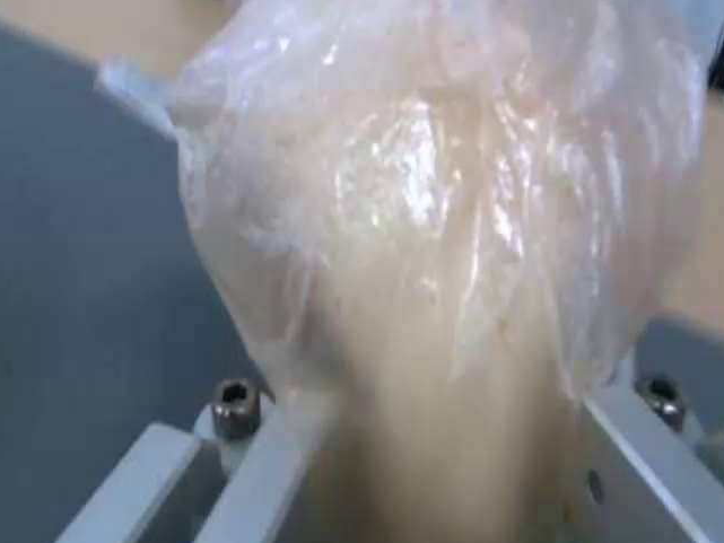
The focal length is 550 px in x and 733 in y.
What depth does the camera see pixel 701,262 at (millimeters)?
315 millimeters

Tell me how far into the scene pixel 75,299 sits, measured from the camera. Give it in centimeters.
23.6 centimeters

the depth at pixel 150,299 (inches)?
9.5 inches

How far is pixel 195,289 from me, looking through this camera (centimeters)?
24.8 centimeters

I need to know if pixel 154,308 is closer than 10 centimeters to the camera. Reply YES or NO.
NO

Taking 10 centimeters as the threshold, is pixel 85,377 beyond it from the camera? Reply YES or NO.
YES

